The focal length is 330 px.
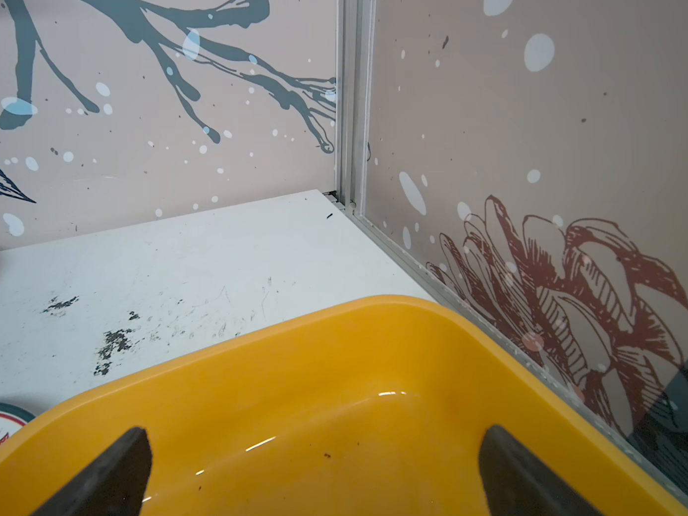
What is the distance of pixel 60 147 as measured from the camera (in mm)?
370

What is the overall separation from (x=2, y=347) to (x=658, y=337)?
49.3 centimetres

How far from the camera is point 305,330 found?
0.195 m

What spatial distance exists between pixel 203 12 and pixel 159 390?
40.5 cm

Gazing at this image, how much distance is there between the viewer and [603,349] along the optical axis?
272mm

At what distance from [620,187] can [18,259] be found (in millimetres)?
572

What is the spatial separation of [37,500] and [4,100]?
1.314 feet

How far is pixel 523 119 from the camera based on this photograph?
0.277 metres

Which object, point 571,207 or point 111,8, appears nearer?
point 571,207

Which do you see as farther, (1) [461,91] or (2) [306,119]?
(2) [306,119]

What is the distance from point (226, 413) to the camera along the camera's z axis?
0.614 ft

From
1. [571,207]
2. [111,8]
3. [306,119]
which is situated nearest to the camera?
[571,207]

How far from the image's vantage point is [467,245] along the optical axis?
0.369 metres

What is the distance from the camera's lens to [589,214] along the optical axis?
253mm

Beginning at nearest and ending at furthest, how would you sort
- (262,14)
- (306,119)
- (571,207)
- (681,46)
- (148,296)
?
(681,46), (571,207), (148,296), (262,14), (306,119)

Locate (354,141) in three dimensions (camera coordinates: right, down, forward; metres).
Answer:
(0.014, -0.168, 0.514)

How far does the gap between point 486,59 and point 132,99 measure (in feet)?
1.283

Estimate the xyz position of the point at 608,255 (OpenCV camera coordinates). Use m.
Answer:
(0.183, -0.002, 0.250)

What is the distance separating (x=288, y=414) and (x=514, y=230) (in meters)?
0.242

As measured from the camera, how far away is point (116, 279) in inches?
13.16

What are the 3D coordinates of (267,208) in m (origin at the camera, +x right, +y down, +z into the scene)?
(-0.113, -0.067, 0.476)

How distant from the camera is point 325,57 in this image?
46.2 cm

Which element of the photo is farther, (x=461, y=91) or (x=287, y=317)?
(x=461, y=91)
